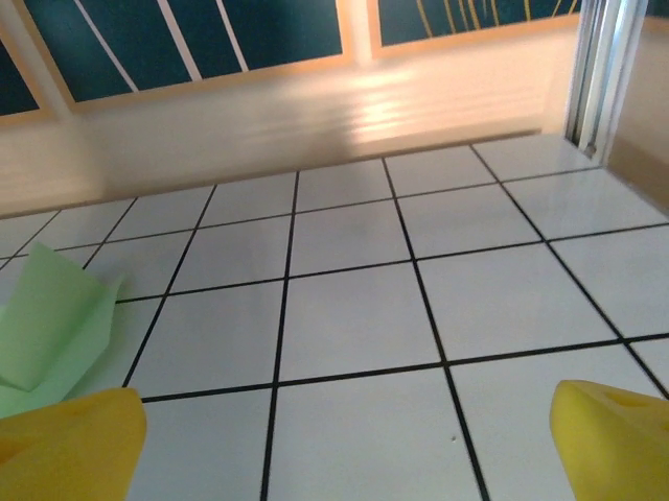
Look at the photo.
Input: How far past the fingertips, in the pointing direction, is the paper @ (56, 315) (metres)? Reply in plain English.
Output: For the fingertips to be even with the paper @ (56, 315), the arm must advance 0.178 metres.
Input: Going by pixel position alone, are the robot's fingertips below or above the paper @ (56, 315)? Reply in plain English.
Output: In the photo, the robot's fingertips are below the paper @ (56, 315).
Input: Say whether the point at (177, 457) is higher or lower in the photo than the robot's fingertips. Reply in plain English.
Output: The point at (177, 457) is lower in the photo.
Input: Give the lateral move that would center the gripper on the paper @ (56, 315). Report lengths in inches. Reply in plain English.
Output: Lining my fingers up with the paper @ (56, 315) takes a sideways move of 8.1 inches to the left.
